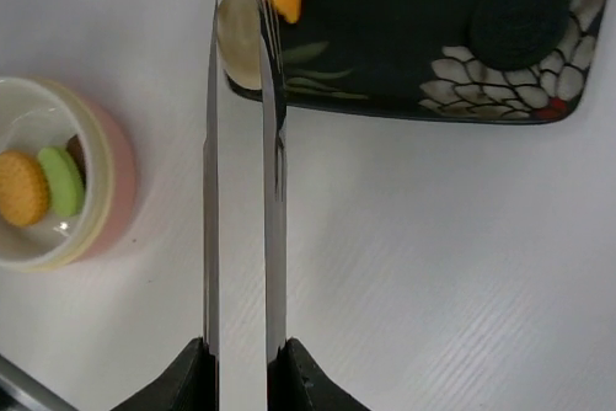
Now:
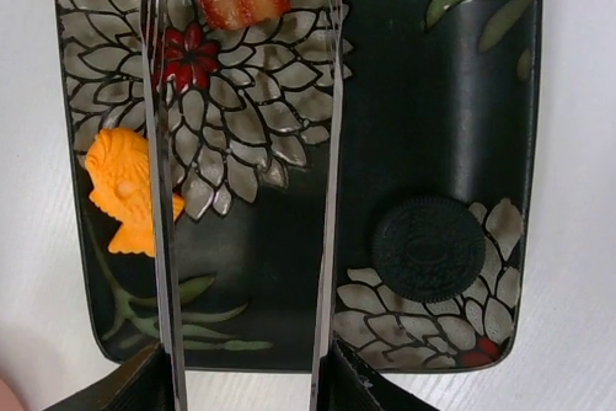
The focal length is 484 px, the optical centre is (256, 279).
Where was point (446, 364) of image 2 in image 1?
[521, 116]
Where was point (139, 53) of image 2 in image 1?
out of view
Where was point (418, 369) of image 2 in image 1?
[496, 119]
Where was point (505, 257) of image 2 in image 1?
[584, 29]
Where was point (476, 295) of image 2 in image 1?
[552, 66]
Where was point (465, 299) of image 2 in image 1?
[542, 71]
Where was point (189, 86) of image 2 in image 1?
out of view
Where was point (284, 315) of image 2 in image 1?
[384, 79]
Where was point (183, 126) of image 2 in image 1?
out of view
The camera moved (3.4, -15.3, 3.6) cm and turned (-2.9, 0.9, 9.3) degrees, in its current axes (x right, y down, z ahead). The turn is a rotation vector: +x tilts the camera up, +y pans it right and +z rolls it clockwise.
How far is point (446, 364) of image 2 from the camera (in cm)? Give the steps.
In image 1: (521, 116)
Lens distortion: small
With the camera's turn undone = (521, 116) rotated by (2.9, -0.9, -9.3) degrees = (485, 49)
Shift in y = 49 - 364 = -315 px
Pixels from centre = 49 - 279 = -230 px
Depth = (focal length * move down - pixels from centre * move ahead) / shift = (484 * (-15.3) - (-230) * 3.6) / (-315) = (-7405.2 - (-828)) / (-315) = -6577.2 / (-315) = 20.9 cm
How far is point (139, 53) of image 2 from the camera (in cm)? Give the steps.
In image 1: out of view, so can't triangulate
Estimated depth: about 21.3 cm
